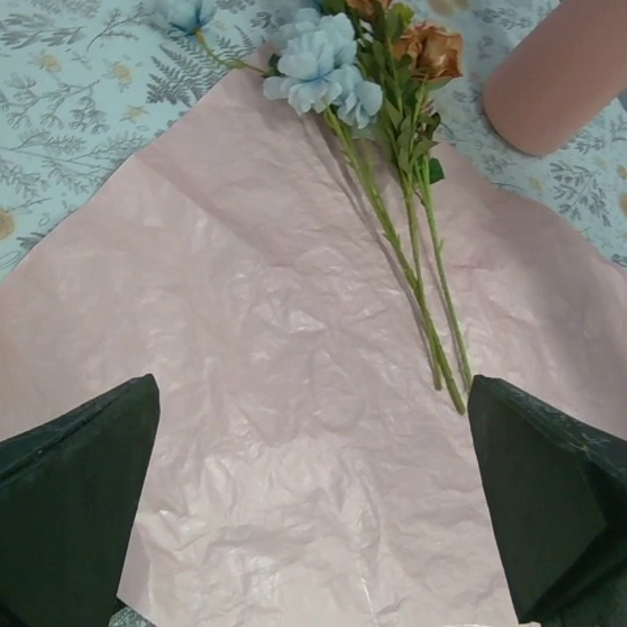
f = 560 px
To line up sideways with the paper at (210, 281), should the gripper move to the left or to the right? left
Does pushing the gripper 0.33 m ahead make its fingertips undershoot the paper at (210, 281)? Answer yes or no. no
